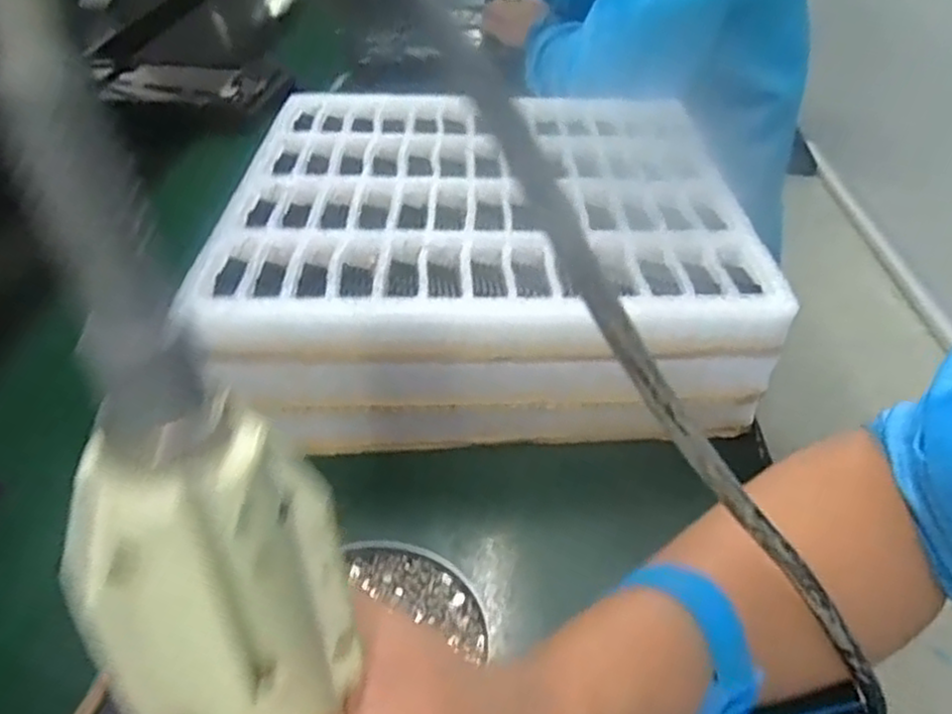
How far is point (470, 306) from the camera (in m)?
0.502
